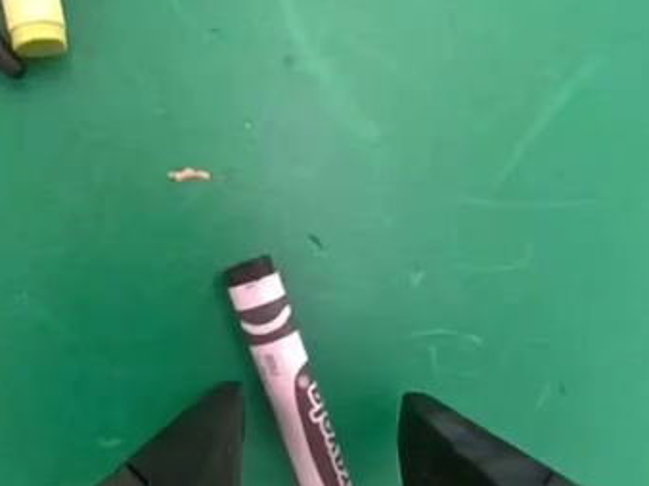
**Question:** Taking error as where the robot ended minus where it should be, in image x increasing rightward: if it should be at the grey crayon located at (305, 444) but ended at the yellow crayon located at (31, 12), is the error positive or negative?
**Answer:** negative

**Question:** If arms enter from the left and right edges of the photo and the nearer arm always does the grasp, should the right arm take the yellow crayon located at (31, 12)?
**Answer:** no

